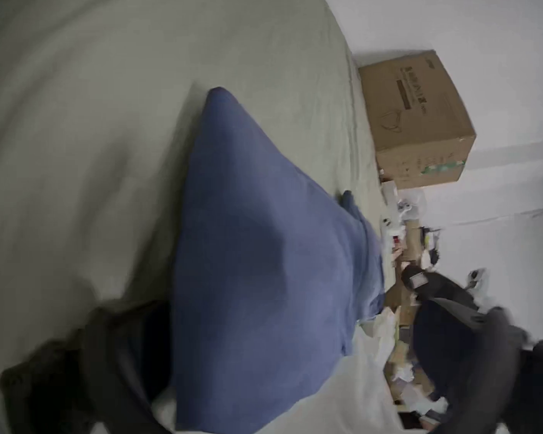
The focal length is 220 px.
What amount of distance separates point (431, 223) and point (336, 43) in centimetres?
258.3

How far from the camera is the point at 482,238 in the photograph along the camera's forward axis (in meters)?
1.917

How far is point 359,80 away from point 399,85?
0.713 ft

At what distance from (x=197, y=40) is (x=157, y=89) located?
52 mm

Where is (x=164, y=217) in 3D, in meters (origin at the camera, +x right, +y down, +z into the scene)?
(-0.048, 0.001, 0.090)

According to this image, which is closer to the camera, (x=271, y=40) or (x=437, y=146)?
(x=271, y=40)

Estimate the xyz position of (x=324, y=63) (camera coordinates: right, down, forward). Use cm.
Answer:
(9.7, -30.3, 34.9)

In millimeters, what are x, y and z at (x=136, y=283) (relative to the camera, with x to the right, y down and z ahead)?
(-55, 27, 76)

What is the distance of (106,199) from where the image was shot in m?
0.069

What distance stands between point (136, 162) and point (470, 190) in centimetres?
306.8

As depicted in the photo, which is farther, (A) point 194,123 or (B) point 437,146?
(B) point 437,146

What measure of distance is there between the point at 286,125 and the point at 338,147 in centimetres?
17.0

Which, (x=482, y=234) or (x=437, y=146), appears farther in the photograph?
(x=482, y=234)

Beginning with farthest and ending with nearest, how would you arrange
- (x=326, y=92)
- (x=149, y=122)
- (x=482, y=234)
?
(x=482, y=234)
(x=326, y=92)
(x=149, y=122)

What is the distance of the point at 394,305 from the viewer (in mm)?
1135

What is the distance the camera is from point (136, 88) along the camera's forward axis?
77mm

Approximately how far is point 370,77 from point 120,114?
1269mm

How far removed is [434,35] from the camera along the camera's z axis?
0.631 metres

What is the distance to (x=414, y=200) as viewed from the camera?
125.8 cm

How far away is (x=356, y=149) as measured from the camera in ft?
1.498

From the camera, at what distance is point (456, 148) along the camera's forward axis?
0.704 metres

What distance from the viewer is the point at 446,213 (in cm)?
211.3

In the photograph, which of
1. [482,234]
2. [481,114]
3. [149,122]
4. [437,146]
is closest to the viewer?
[149,122]
